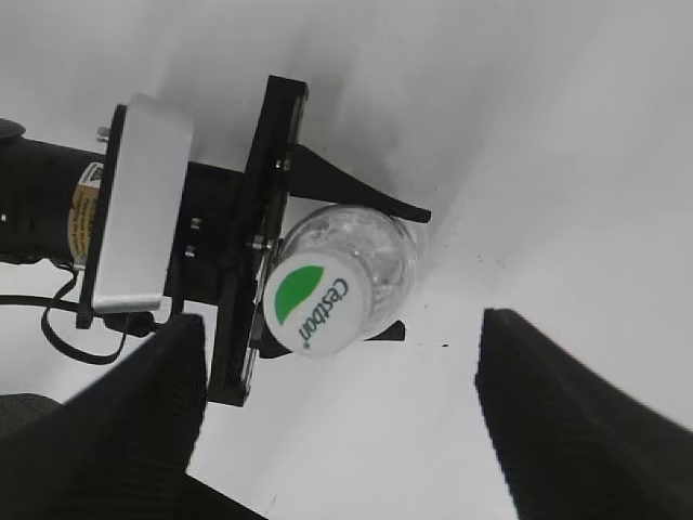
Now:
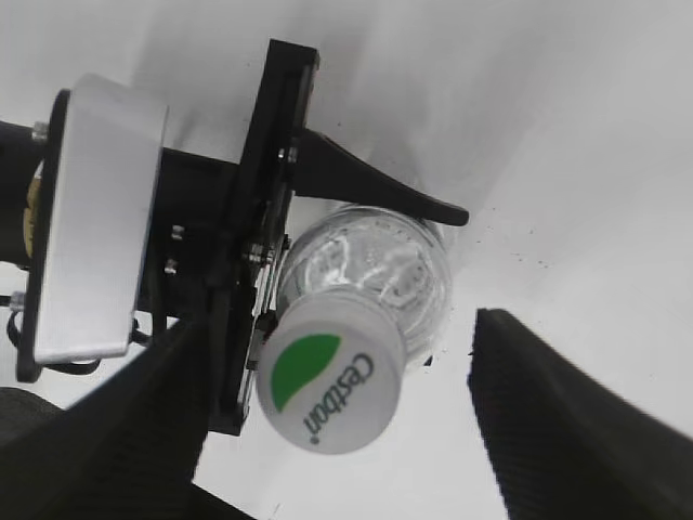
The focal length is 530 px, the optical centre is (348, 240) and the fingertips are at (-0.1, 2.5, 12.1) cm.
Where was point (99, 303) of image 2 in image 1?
[143, 262]
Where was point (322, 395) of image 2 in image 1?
[311, 311]
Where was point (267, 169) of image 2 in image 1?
[266, 178]
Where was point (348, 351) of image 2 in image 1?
[329, 277]
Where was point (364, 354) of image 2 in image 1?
[341, 279]
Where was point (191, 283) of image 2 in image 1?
[205, 267]
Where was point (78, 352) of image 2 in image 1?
[125, 300]
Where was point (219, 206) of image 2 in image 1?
[229, 203]
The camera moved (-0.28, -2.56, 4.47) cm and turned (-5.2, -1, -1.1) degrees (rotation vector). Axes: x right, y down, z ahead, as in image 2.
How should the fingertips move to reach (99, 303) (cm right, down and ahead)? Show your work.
In image 1: (143, 262)
Lens distortion: small
With the camera's turn undone = (143, 262) rotated by (5.2, 1, 1.1) degrees = (154, 210)
Disparity in y = 210 - 303 = -93 px
Pixels from centre = 210 - 240 = -30 px
Depth = (focal length × move down - pixels from centre × move ahead) / disparity = (530 × (-2.56) - (-30) × 4.47) / (-93) = (-1356.8 - (-134.1)) / (-93) = -1222.7 / (-93) = 13.1 cm
Right of the camera = (x - centre x) × depth / focal length = (99 - 348) × 13.1 / 530 = -6.2 cm
Down from the camera = (y - centre y) × depth / focal length = (303 - 240) × 13.1 / 530 = 1.6 cm
Offset = (right, down, depth) - fingertips = (-6.2, 1.6, 13.1) - (-0.1, 2.5, 12.1) = (-6.1, -0.9, 1.0) cm
Would closing now pinch that exact spot? no
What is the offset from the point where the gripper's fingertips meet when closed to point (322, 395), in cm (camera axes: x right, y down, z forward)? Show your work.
In image 1: (311, 311)
Lens distortion: small
With the camera's turn undone = (311, 311) rotated by (5.2, 1, 1.1) degrees = (320, 262)
Disparity in y = 262 - 395 = -133 px
Pixels from centre = 262 - 240 = 22 px
Depth = (focal length × move down - pixels from centre × move ahead) / disparity = (530 × (-2.56) - 22 × 4.47) / (-133) = (-1356.8 - 98.34) / (-133) = -1455.14 / (-133) = 10.9 cm
Right of the camera = (x - centre x) × depth / focal length = (322 - 348) × 10.9 / 530 = -0.5 cm
Down from the camera = (y - centre y) × depth / focal length = (395 - 240) × 10.9 / 530 = 3.2 cm
Offset = (right, down, depth) - fingertips = (-0.5, 3.2, 10.9) - (-0.1, 2.5, 12.1) = (-0.4, 0.7, -1.2) cm
Would closing now pinch that exact spot? yes
